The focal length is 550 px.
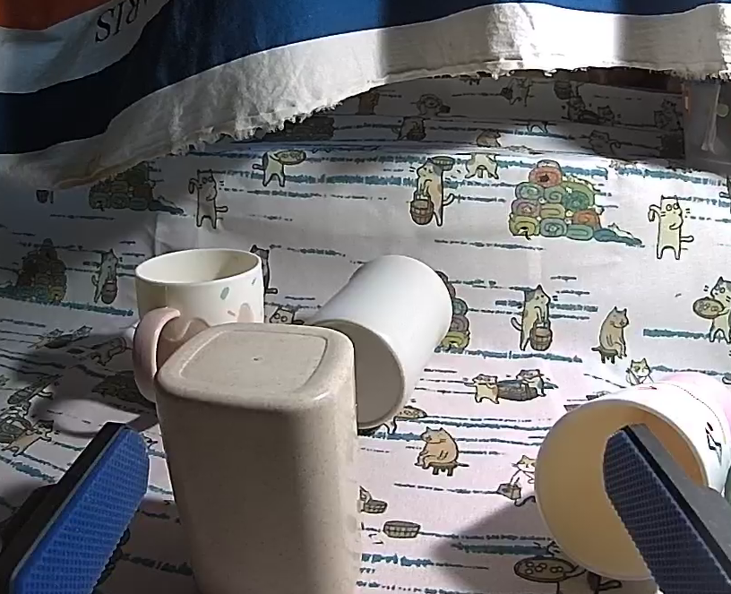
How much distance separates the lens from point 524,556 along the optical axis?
21.7 centimetres

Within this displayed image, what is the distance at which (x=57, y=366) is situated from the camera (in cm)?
38.5

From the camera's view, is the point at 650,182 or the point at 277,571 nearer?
the point at 277,571

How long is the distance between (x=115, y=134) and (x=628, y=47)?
41.1cm

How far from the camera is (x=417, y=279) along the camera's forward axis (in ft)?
1.194

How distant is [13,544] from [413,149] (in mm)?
416

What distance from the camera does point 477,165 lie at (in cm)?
41.0

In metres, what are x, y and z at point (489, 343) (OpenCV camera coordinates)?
(0.097, 0.037, 0.421)

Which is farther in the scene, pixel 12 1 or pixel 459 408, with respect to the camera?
pixel 12 1

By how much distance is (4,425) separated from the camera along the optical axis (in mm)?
298

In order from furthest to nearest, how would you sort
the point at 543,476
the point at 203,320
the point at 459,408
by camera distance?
1. the point at 459,408
2. the point at 203,320
3. the point at 543,476

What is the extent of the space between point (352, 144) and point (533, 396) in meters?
0.263

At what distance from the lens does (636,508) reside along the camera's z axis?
94mm

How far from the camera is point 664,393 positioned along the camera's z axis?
193mm

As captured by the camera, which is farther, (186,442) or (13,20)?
(13,20)

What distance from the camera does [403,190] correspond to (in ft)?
1.391

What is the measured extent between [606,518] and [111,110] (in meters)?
0.425

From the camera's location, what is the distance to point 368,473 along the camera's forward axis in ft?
0.929

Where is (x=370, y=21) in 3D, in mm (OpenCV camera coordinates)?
(3, -195, 355)

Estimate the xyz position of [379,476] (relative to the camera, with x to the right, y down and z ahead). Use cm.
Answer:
(0.7, 9.4, 28.0)

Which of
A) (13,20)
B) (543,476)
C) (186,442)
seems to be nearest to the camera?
(186,442)

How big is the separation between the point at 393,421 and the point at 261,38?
253mm

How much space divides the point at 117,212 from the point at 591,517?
463mm
